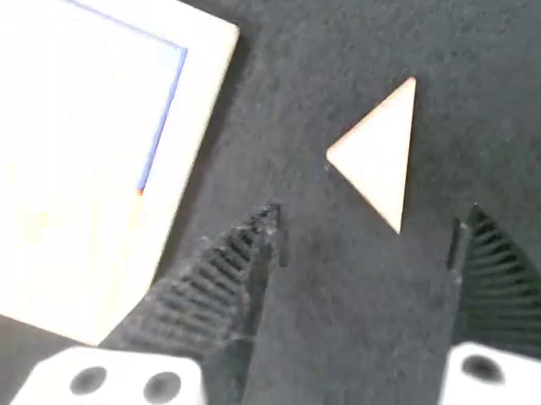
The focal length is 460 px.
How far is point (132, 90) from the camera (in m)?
0.142
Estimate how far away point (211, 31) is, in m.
0.136
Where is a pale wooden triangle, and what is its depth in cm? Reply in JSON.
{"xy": [369, 154], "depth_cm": 14.9}
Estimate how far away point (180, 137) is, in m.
0.146
